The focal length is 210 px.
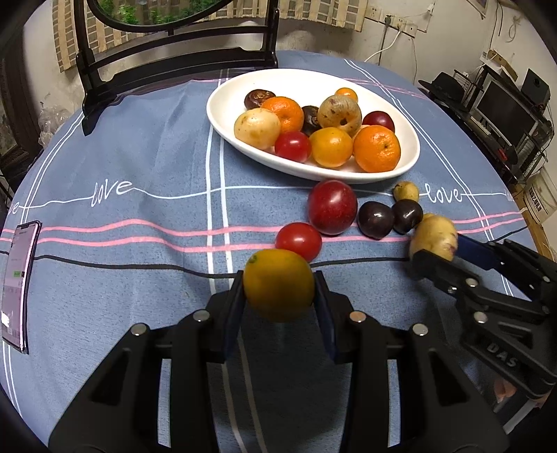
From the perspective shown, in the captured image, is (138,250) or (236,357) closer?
(236,357)

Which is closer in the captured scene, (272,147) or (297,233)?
(297,233)

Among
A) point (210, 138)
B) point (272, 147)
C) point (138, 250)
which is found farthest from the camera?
point (210, 138)

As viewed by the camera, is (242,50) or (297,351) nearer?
(297,351)

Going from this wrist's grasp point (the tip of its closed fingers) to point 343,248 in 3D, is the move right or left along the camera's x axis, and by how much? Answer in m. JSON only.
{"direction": "right", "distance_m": 0.049}

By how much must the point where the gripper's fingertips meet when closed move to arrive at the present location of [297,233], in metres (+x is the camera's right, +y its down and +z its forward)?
(0.013, -0.027, 0.003)

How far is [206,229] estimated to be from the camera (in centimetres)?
15.5

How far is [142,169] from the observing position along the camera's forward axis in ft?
0.596

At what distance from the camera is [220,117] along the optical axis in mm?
202

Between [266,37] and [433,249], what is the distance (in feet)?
1.272

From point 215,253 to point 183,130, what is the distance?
0.157 metres

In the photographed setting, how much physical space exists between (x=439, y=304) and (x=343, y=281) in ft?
0.311

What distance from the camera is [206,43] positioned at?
667 mm

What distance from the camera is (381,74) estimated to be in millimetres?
396

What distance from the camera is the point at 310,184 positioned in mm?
188

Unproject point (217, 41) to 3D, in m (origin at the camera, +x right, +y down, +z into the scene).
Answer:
(-0.268, -0.796, 0.672)

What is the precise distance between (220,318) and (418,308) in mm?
146

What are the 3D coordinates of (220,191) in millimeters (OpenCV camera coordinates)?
(-48, -24, 171)

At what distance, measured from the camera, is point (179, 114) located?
0.233 m

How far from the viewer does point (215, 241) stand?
149 millimetres

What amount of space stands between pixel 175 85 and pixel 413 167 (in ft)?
1.315

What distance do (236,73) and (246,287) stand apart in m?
0.406

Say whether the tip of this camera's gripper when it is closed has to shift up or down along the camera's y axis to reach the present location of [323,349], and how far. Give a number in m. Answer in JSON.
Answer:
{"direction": "down", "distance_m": 0.047}

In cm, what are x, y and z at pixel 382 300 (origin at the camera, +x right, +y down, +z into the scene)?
(7.7, 5.9, 13.6)

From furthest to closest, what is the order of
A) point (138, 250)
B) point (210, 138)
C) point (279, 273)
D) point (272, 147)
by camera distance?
point (210, 138)
point (272, 147)
point (138, 250)
point (279, 273)

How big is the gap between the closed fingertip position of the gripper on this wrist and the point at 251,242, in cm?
3.4

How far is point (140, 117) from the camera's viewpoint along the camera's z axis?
0.234 metres
